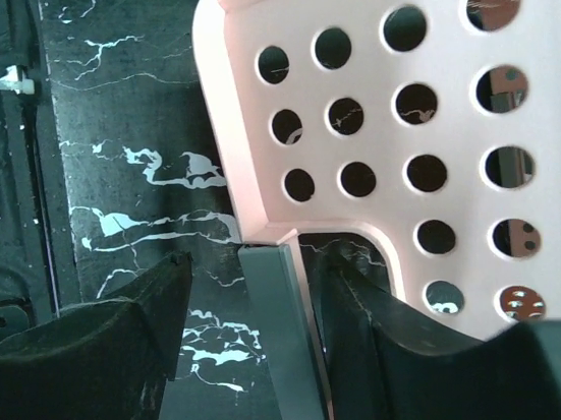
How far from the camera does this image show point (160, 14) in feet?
0.837

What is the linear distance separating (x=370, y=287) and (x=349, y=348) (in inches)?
0.72

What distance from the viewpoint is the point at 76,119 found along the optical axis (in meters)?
0.251

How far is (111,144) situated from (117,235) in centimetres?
5.5

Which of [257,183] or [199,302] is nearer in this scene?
[257,183]

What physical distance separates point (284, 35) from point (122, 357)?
0.323ft

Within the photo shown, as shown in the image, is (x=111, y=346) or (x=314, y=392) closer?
(x=111, y=346)

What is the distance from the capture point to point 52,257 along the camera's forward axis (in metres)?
0.260

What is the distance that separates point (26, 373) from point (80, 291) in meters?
0.239

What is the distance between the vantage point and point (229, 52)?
0.456ft

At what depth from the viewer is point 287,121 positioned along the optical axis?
0.144 meters

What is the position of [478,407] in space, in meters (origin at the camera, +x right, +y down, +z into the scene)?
(0.020, 0.020, 0.044)

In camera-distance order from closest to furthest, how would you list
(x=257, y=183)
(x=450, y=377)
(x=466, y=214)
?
(x=450, y=377) → (x=466, y=214) → (x=257, y=183)

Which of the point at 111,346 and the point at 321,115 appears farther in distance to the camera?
the point at 321,115

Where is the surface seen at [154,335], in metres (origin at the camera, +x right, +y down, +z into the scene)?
(-0.029, 0.029, 0.101)

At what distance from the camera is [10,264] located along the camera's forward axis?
0.831ft

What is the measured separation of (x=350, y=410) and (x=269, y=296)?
0.050 m

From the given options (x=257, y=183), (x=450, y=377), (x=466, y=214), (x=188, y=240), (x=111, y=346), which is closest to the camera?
(x=450, y=377)

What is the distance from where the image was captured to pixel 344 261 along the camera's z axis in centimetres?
12.8

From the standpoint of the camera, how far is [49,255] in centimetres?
25.9

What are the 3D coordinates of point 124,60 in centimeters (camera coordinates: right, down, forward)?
(-9.0, -8.7, 25.3)

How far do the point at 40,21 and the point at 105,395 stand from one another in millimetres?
238

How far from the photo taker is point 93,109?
0.829ft
